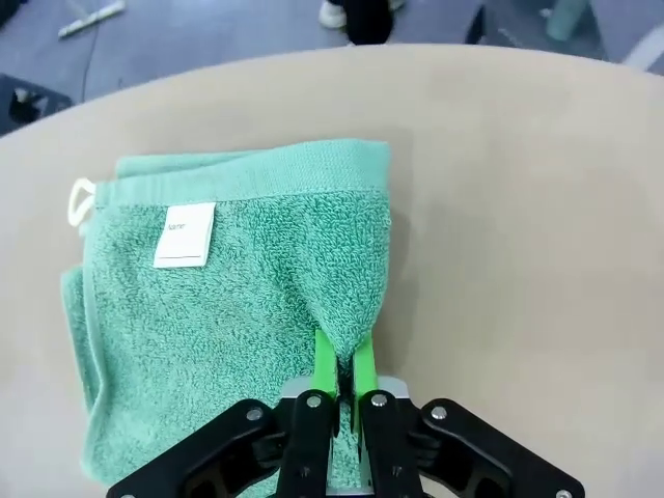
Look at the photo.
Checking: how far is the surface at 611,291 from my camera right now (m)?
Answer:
About 0.157m
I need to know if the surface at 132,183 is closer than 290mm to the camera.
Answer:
Yes
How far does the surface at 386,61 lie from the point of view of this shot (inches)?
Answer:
About 7.4in
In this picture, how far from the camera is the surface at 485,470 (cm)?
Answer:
About 7.6cm
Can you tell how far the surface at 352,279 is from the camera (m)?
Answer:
About 0.128m
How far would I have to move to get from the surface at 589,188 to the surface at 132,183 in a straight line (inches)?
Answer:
About 9.3in
